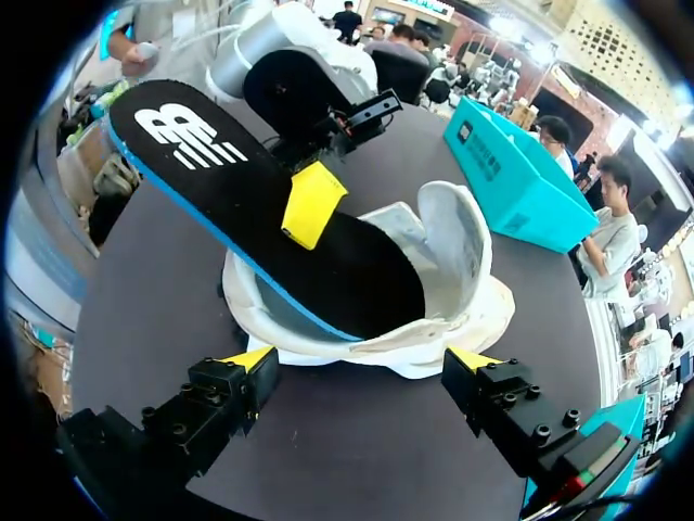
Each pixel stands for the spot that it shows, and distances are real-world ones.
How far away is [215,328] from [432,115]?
0.83 metres

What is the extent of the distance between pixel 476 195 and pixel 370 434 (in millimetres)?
436

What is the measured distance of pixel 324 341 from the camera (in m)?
0.12

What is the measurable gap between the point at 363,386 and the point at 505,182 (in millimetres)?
378

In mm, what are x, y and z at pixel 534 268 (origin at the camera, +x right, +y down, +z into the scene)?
(327, 3, 346)

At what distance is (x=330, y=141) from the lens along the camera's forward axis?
0.435 feet

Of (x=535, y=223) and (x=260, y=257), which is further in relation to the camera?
(x=535, y=223)

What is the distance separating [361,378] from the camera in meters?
0.20

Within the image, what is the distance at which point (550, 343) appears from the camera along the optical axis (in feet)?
0.88

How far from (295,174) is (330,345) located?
9.9 cm

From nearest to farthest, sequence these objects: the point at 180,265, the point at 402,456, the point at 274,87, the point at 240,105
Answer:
the point at 274,87 → the point at 402,456 → the point at 180,265 → the point at 240,105

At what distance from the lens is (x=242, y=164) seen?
88mm

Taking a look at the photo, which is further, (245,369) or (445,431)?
(445,431)

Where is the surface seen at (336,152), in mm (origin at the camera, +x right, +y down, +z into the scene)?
(-16, -74, 134)

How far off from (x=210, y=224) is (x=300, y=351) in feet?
0.30

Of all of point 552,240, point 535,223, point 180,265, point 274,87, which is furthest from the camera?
point 552,240

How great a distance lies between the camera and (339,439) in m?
0.16

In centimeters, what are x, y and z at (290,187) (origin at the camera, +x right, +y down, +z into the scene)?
(-3.9, -4.3, 11.3)

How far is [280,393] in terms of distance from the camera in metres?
0.17

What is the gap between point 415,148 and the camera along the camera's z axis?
0.45 meters

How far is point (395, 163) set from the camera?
392 millimetres

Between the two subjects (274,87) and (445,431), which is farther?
(445,431)

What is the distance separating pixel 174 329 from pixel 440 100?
2.81 metres
